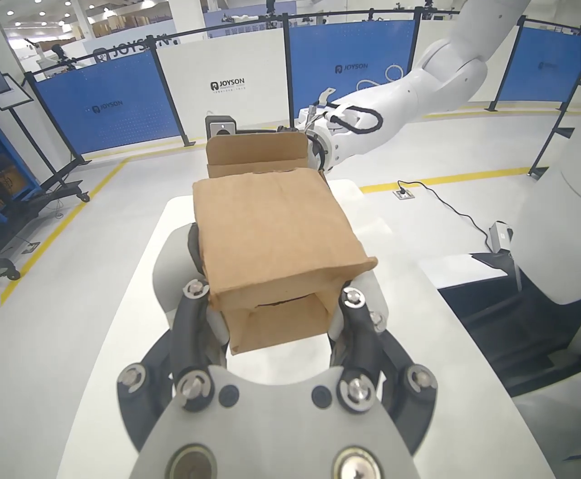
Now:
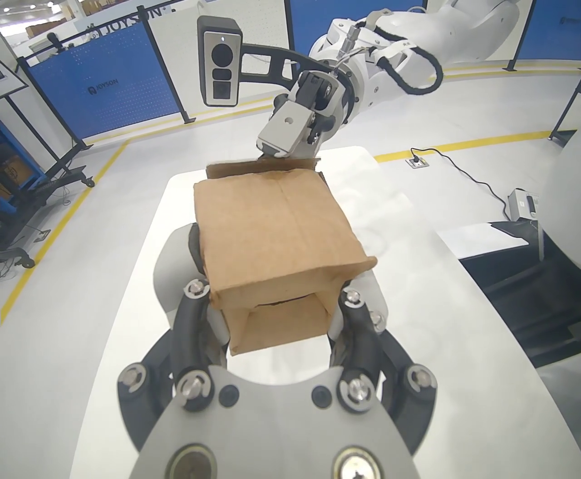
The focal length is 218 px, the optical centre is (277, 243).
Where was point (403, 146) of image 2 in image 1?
[391, 179]
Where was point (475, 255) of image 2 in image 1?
[454, 285]
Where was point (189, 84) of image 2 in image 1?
[191, 110]
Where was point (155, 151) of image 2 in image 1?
[154, 171]
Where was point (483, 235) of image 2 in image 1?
[463, 266]
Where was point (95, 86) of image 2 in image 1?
[99, 106]
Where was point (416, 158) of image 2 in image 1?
[402, 190]
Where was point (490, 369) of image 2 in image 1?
[467, 395]
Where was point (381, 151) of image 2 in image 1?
[370, 182]
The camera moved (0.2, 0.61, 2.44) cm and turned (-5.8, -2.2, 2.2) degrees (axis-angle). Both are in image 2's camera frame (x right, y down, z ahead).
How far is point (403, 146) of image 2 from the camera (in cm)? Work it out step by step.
Same point in image 1: (391, 179)
Lens distortion: small
Without the rotation = (391, 179) rotated by (5.8, 2.2, -2.2) degrees = (403, 148)
Shift in y = 148 - 146 = 2 px, too small to triangulate
Depth by eye ≈ 168.4 cm
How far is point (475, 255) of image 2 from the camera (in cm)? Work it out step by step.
Same point in image 1: (454, 285)
Lens distortion: too large to triangulate
Depth by eye ≈ 61.0 cm
